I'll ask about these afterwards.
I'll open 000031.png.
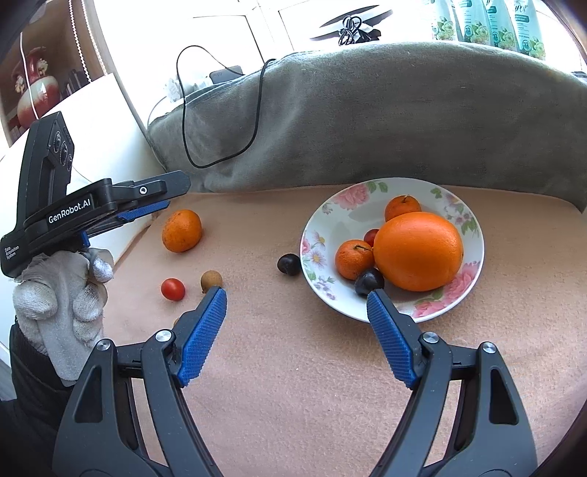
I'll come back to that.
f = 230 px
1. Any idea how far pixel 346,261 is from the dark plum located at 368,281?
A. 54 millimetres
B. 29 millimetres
B
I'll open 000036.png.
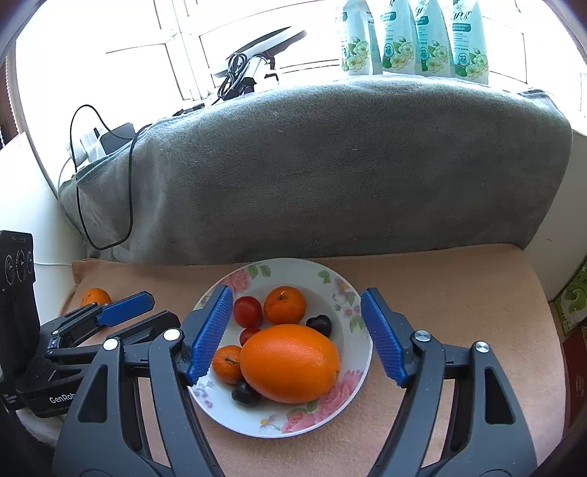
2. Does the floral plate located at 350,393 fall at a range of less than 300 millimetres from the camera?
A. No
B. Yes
B
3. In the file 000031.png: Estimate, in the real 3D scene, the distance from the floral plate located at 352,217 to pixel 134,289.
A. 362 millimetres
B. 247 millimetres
A
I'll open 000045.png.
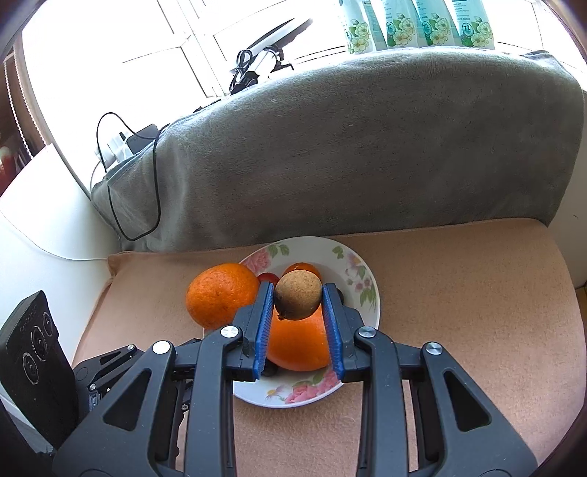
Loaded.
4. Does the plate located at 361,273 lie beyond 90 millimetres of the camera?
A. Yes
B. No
A
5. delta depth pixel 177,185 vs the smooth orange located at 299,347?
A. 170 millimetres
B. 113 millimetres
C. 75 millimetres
B
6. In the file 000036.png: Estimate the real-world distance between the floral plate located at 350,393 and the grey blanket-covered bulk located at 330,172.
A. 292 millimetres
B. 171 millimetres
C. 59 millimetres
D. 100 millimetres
B
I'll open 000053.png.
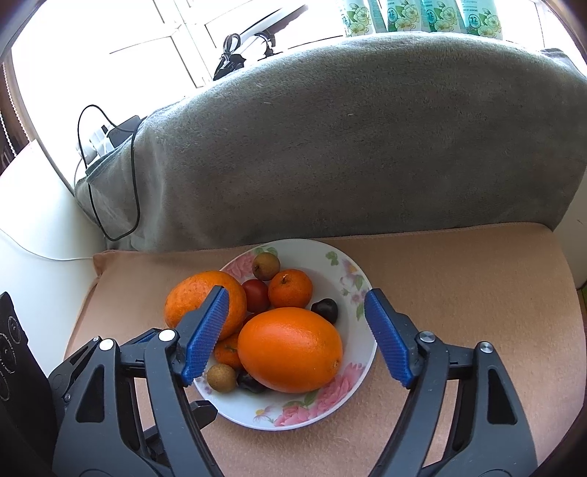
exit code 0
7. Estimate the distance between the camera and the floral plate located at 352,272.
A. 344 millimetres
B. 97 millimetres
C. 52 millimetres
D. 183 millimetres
D
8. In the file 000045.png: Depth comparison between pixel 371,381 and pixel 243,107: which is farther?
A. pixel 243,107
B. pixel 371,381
A
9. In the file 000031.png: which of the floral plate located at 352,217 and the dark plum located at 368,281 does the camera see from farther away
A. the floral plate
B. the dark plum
A
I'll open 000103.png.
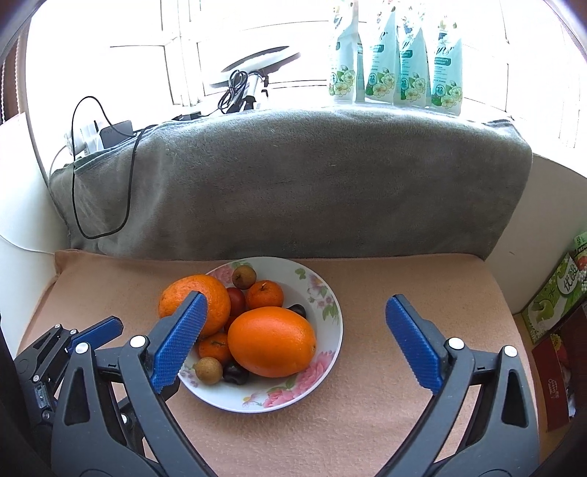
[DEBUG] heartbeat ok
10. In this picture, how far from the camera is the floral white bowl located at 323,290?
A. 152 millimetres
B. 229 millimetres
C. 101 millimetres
B
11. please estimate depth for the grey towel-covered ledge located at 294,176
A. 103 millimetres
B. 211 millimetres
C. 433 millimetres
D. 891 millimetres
B
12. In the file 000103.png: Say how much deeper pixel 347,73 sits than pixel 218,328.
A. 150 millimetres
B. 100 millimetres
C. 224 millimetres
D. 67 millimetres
B
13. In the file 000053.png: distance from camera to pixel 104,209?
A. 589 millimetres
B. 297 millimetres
B
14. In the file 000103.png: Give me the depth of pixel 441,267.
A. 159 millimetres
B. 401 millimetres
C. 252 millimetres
C
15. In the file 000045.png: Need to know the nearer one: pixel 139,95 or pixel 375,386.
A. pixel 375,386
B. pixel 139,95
A
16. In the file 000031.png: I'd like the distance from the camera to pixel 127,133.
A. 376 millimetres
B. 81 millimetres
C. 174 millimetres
A
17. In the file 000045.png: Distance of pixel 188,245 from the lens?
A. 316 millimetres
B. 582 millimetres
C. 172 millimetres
A
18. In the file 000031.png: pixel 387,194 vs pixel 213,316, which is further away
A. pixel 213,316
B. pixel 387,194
B
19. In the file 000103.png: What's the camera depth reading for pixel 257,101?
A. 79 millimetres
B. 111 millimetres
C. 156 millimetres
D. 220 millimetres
D
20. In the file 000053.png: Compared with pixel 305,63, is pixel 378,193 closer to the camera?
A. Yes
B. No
B
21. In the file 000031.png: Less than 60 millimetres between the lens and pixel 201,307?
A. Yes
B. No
B
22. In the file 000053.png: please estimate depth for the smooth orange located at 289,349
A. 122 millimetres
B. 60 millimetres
A
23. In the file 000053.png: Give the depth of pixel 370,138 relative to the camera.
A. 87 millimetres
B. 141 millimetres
B
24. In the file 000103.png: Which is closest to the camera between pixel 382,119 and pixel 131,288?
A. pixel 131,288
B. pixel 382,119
B
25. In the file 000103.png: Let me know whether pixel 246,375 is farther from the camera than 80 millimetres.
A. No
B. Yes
B
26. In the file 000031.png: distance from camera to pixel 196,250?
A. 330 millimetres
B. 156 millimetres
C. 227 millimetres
A
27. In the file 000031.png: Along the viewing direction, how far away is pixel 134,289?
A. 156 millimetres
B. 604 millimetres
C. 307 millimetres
C
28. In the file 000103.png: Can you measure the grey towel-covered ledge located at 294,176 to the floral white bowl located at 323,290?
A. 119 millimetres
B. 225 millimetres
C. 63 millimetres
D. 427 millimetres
A
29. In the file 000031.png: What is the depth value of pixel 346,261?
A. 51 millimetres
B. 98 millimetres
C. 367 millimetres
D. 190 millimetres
D
